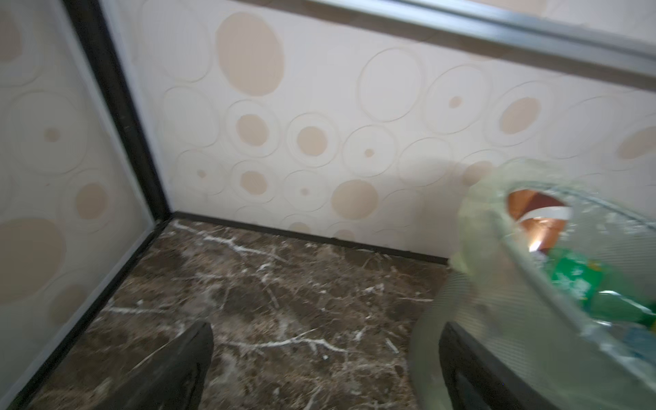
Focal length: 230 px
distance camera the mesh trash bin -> 20.5 centimetres
